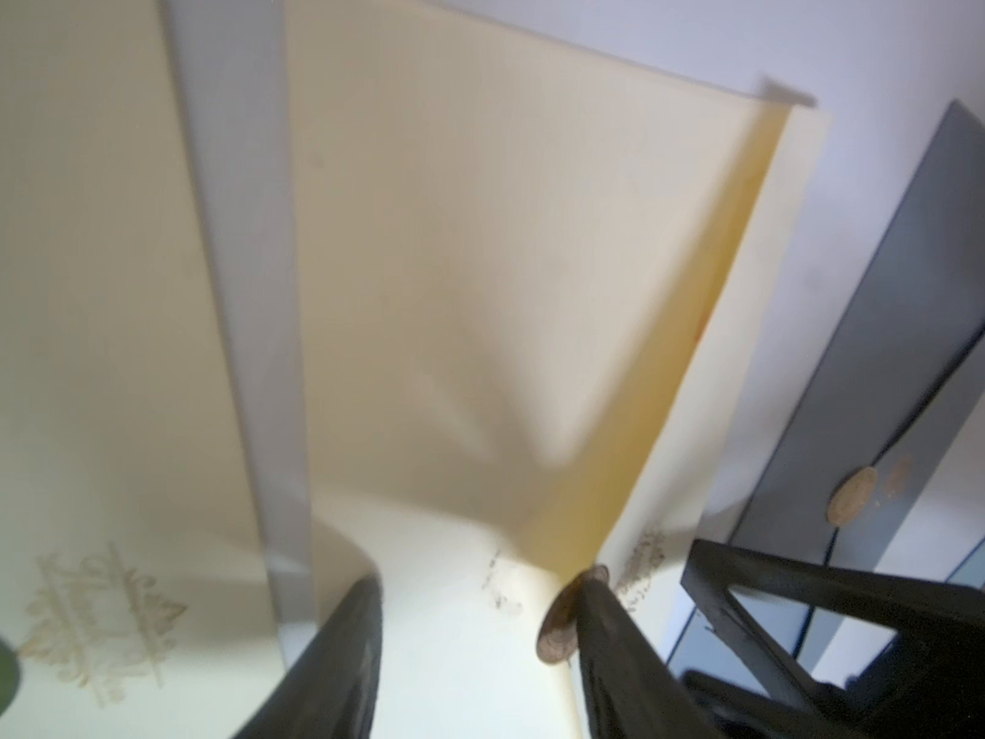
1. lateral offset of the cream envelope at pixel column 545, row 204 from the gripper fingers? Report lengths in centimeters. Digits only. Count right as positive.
1.2
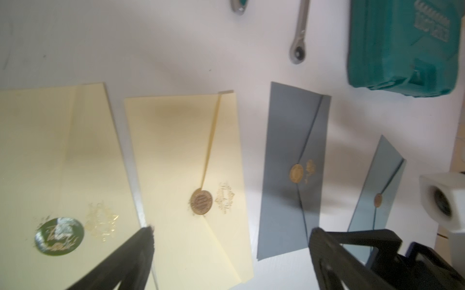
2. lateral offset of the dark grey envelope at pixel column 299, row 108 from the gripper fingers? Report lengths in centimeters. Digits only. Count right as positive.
9.4
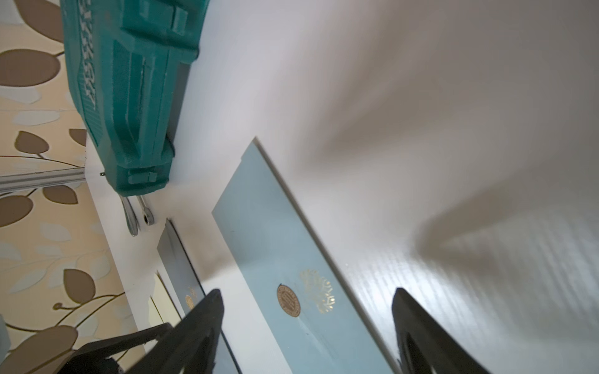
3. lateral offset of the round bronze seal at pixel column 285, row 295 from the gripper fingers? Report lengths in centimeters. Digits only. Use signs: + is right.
-1.7
